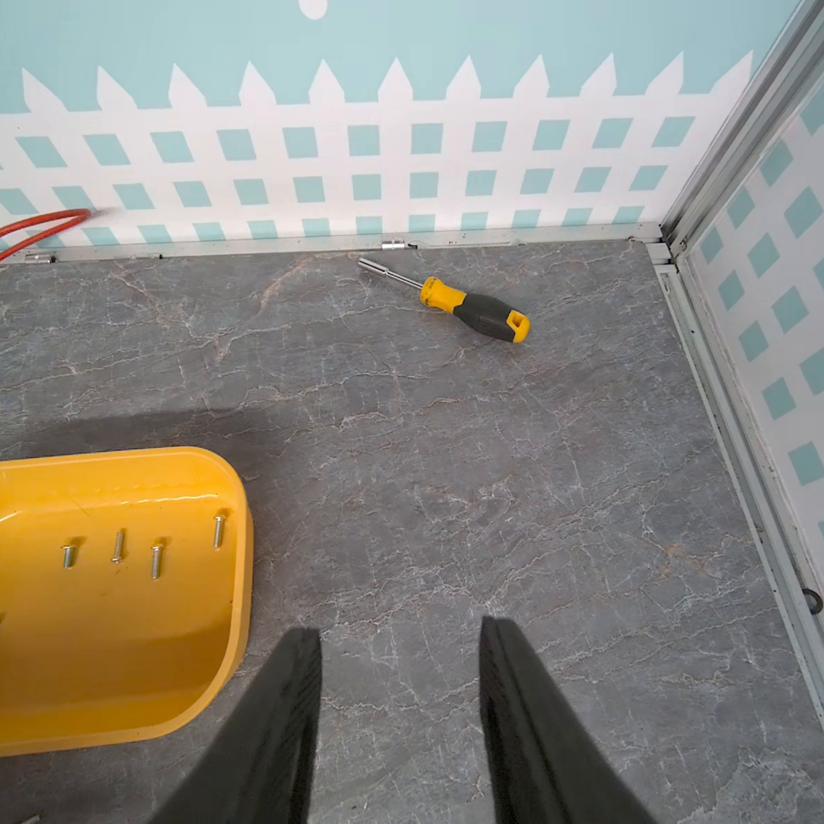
Tell me the along-axis distance from the gripper's tips to the yellow-and-black screwdriver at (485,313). Reply in plain English.
The yellow-and-black screwdriver is 363 mm ahead.
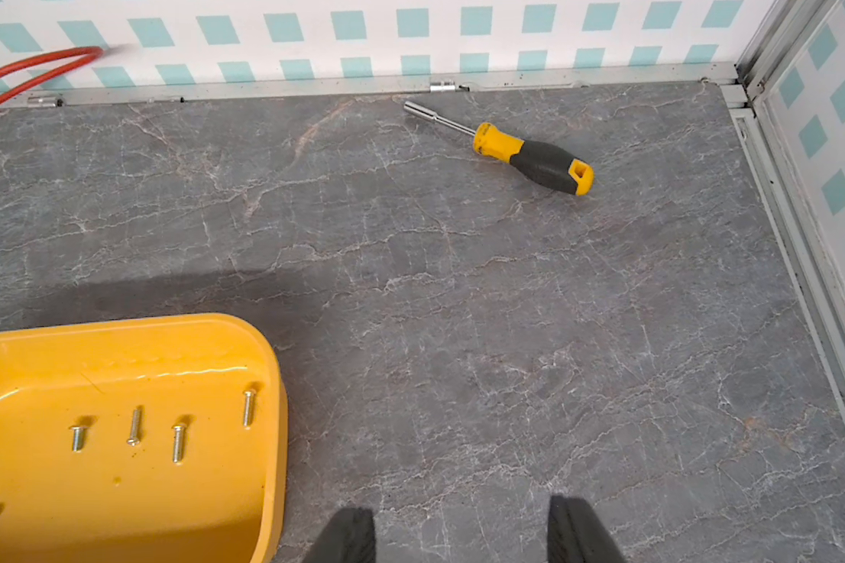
Tell me the along-axis distance from the gripper's tips to the yellow-and-black screwdriver. Reply in plain English.
The yellow-and-black screwdriver is 369 mm ahead.
